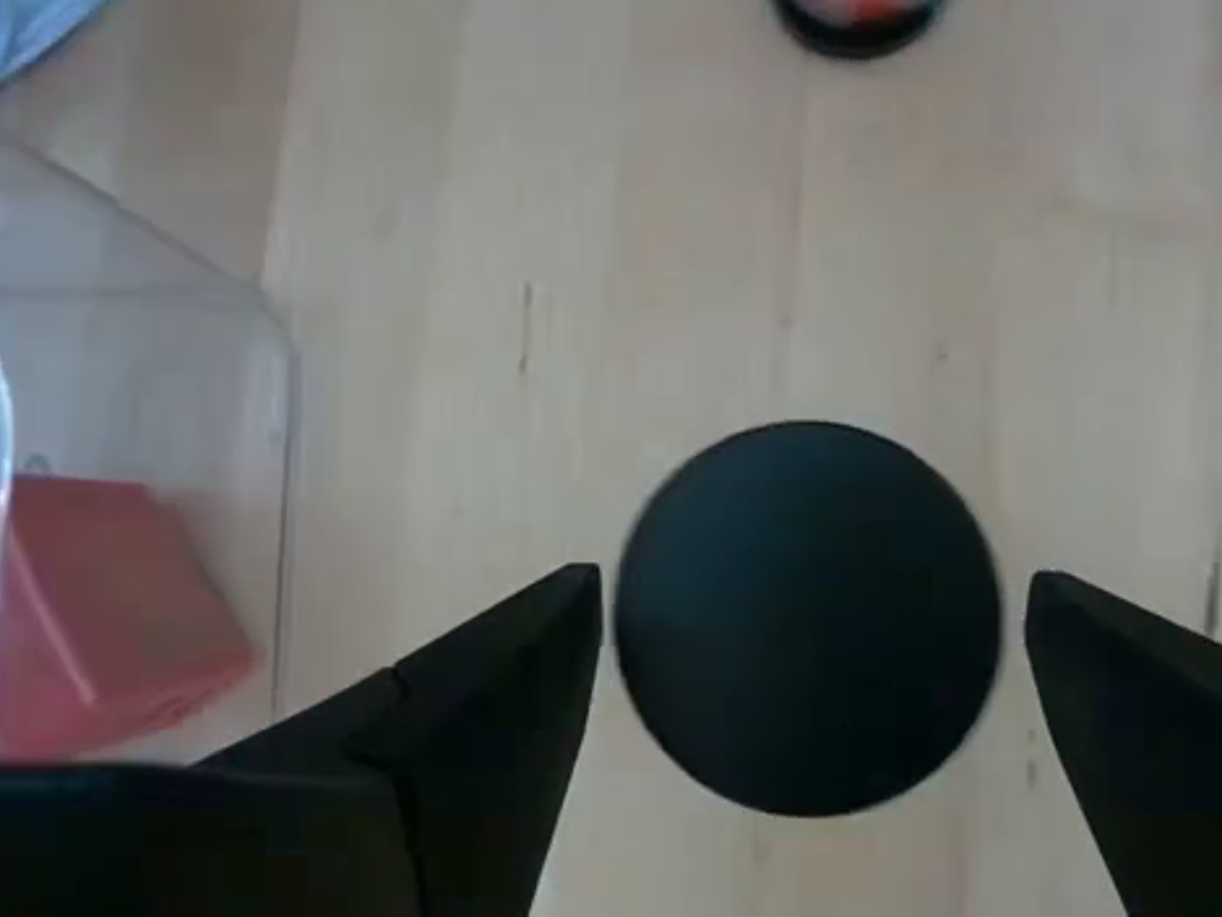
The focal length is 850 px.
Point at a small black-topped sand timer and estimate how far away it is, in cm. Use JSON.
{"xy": [809, 616], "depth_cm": 9.6}
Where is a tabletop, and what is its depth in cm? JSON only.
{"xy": [1197, 293], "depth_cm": 19.4}
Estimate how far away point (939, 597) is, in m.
0.096
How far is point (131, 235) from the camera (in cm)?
22.6
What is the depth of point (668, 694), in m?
0.097
